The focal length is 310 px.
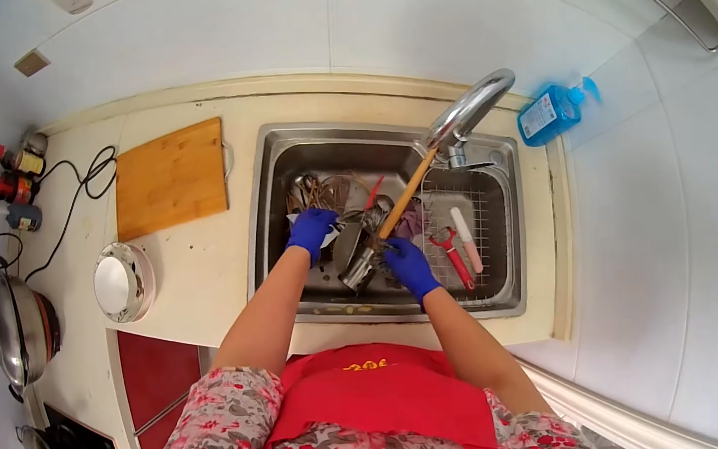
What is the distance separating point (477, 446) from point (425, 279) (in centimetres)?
32.6

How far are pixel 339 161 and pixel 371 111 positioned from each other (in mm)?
206

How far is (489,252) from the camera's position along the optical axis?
0.70 meters

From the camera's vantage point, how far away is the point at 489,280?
70.3 centimetres

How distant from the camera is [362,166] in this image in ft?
2.83

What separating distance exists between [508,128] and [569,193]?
0.22 m

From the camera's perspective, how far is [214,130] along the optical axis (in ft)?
2.10

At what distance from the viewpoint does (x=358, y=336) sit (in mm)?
568

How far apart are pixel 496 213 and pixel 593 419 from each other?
1.778 ft

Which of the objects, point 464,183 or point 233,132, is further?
point 464,183

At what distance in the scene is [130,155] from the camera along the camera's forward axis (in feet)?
2.04

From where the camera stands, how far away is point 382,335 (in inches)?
22.81

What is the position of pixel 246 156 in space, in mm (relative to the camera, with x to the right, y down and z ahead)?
(-251, -152, 648)

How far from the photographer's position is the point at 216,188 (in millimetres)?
629

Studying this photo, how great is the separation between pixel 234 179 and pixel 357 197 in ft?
1.09

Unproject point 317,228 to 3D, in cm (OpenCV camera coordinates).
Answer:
(-6.8, 0.6, 50.8)

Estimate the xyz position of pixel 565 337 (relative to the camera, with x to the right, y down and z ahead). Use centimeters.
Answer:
(47.9, 26.2, 57.0)

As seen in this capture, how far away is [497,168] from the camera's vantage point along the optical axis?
2.256 feet

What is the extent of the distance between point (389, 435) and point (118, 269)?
0.62 meters
